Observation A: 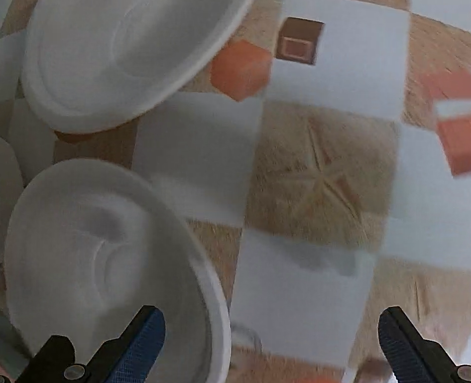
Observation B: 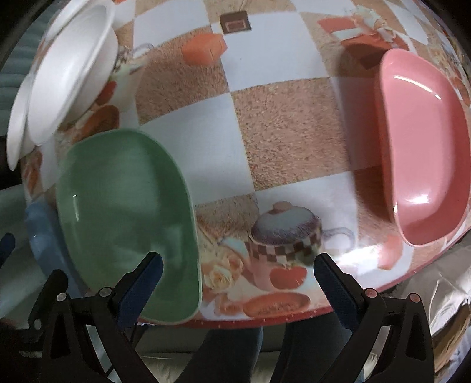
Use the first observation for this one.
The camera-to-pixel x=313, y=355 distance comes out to 15.8 centimeters.
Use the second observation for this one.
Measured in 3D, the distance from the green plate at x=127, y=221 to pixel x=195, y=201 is 6.7 centimeters.
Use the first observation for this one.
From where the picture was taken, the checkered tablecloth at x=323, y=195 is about 15.4 centimeters away.
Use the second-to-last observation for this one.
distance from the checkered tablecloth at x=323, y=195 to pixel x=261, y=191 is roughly 3.3 centimeters
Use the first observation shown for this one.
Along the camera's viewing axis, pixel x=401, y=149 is 14.0 centimeters out.
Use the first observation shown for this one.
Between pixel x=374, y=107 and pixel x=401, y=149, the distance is 2.6 centimeters.
